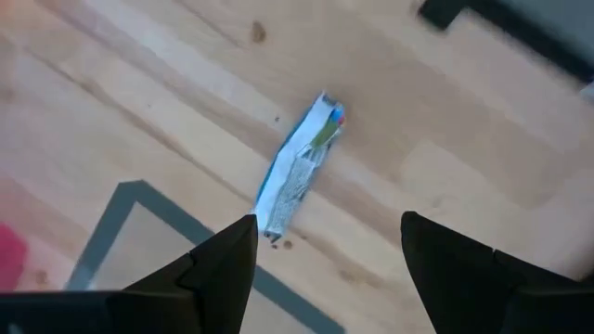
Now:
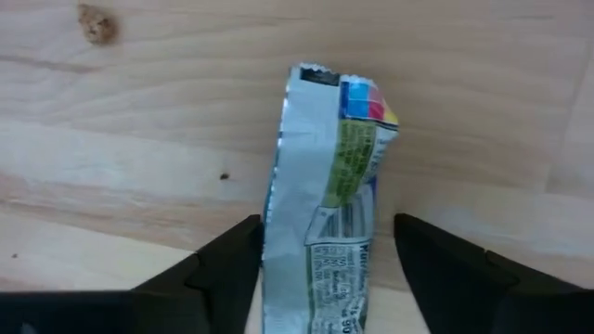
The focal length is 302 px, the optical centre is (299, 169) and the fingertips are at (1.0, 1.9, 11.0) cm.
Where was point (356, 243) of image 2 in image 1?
[313, 165]
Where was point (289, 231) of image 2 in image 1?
[292, 149]
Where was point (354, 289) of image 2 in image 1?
[304, 181]
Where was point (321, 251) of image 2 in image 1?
[299, 162]
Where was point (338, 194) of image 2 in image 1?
[315, 142]
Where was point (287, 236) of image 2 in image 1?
[292, 152]
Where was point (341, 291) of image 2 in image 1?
[299, 180]
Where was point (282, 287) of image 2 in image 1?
[280, 170]
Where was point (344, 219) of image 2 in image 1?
[313, 153]
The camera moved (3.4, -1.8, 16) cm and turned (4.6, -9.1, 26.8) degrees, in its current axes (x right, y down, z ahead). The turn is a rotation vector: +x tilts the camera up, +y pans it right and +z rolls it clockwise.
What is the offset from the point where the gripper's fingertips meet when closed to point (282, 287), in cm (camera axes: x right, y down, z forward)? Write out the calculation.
Same point in image 1: (280, 170)
Lens distortion: small
Corrected for the turn = (280, 170) rotated by (-4.6, 9.1, -26.8) degrees = (335, 191)
Parallax in y = 191 - 287 = -96 px
Pixels from centre = 191 - 169 = 22 px
Depth = (focal length · move down - pixels from centre · move ahead) / parallax = (302 · (-1.8) - 22 · 16) / (-96) = (-543.6 - 352) / (-96) = -895.6 / (-96) = 9.3 cm
Right of the camera = (x - centre x) · depth / focal length = (282 - 299) · 9.3 / 302 = -0.5 cm
Down from the camera = (y - centre y) · depth / focal length = (287 - 169) · 9.3 / 302 = 3.6 cm
From the fingertips = (right, down, depth) - fingertips = (-0.5, 3.6, 9.3) - (1.0, 1.9, 11.0) = (-1.5, 1.7, -1.7) cm
Between the fingers? maybe
